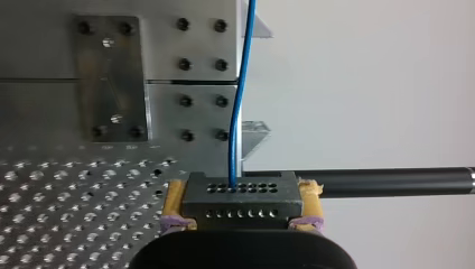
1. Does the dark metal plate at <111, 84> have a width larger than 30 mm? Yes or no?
Yes.
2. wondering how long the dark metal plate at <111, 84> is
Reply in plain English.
From one end to the other, the dark metal plate at <111, 84> is roughly 99 mm.
